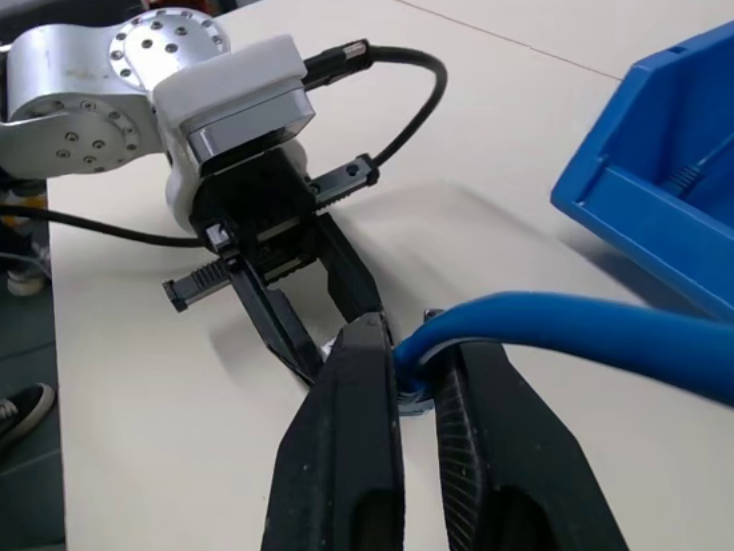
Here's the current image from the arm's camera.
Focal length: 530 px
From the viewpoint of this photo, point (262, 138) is 17 centimetres away.
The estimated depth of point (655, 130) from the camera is 23 centimetres.
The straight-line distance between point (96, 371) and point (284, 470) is 22 centimetres.
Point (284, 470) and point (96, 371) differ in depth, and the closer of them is point (284, 470).
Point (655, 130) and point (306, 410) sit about 22 centimetres from each other.
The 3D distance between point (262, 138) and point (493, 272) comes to 14 centimetres.
